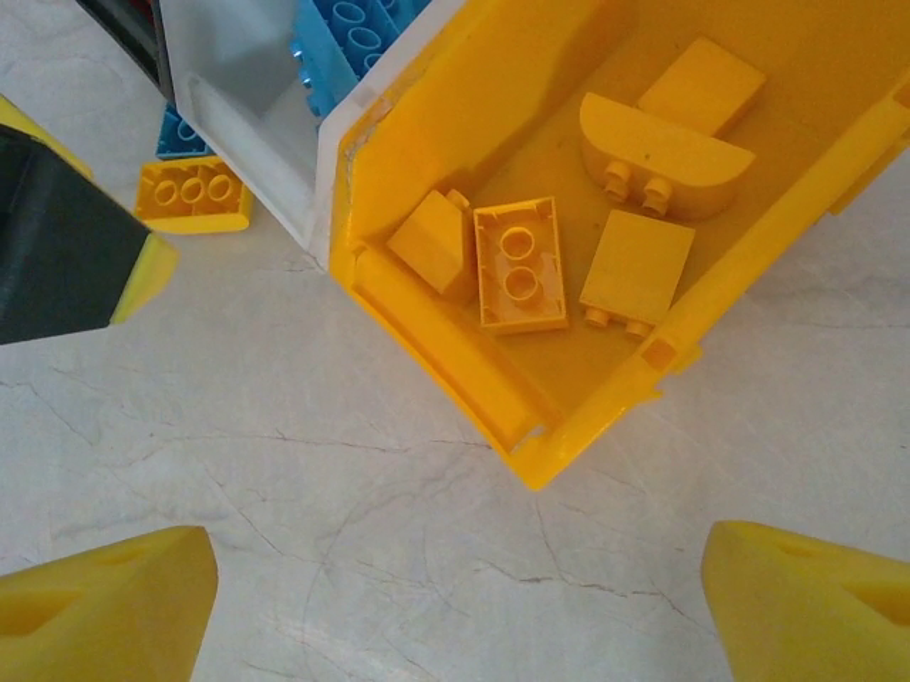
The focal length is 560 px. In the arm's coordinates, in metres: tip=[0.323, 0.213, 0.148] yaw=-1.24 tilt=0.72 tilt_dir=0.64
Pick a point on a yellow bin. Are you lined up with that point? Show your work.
Yellow bin: at (441, 341)
Spot straight below the gripper: (544, 503)
Error right in the image ≈ -0.030 m
Error up in the image ≈ 0.059 m
Image right, in the arm's axes = (cos(yaw), sin(yaw)) = (cos(-1.24), sin(-1.24)) = (0.325, -0.946)
Image up, in the arm's axes = (-sin(yaw), cos(yaw)) = (0.946, 0.325)
Move = error right × image right + error up × image up = -0.030 × (0.325, -0.946) + 0.059 × (0.946, 0.325) = (0.046, 0.048) m
New position = tip + move = (0.323, 0.213) + (0.046, 0.048) = (0.369, 0.261) m
Distance to move = √(0.046² + 0.048²) = 0.066 m
Lined up (within 0.02 m)? 0.066 ≥ 0.02, so no
